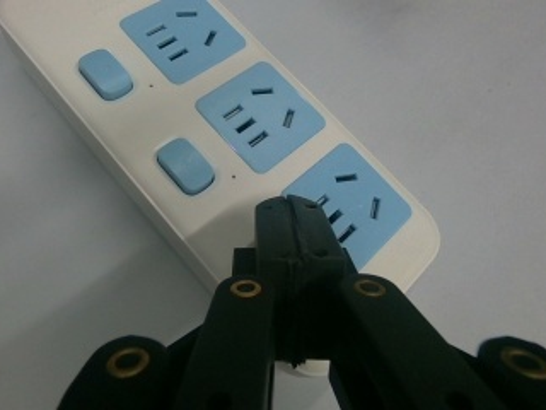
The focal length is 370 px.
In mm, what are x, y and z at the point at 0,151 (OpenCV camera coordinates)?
(-101, -20, 130)

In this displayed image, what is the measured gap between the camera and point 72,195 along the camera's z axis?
131 millimetres

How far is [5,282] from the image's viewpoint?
117 mm

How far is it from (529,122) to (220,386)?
0.217 meters

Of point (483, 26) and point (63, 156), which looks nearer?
point (63, 156)

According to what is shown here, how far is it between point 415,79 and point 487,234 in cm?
8.3

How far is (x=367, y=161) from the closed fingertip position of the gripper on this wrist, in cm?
4.0

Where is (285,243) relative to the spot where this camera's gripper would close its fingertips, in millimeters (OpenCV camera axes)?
(0, 1, -32)

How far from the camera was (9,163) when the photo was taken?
0.130 metres

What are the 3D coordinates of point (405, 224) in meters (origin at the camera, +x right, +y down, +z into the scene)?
(0.043, 0.006, 0.124)

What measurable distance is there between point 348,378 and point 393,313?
0.65 inches

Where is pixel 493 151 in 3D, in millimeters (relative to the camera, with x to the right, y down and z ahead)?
(108, -26, 187)

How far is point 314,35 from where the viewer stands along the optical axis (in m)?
0.185

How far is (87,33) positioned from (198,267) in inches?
3.47

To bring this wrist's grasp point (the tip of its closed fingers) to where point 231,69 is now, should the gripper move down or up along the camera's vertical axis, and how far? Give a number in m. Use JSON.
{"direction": "up", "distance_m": 0.055}

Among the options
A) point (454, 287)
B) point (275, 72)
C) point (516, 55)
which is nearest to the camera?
point (275, 72)

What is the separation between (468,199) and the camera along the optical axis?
0.173 m

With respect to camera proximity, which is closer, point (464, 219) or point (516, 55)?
point (464, 219)

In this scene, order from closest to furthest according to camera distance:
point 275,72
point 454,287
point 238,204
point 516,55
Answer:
point 238,204 → point 275,72 → point 454,287 → point 516,55

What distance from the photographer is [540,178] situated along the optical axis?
0.188 m

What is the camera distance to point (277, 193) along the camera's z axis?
0.117 meters

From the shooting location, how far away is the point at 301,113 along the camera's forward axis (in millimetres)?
130

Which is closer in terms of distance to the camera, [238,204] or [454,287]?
[238,204]

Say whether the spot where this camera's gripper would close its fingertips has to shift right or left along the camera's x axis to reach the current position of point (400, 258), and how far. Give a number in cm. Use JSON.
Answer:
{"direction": "right", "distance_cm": 3.7}

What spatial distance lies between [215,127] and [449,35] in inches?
6.33

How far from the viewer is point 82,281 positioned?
0.122m

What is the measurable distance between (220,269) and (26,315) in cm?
6.8
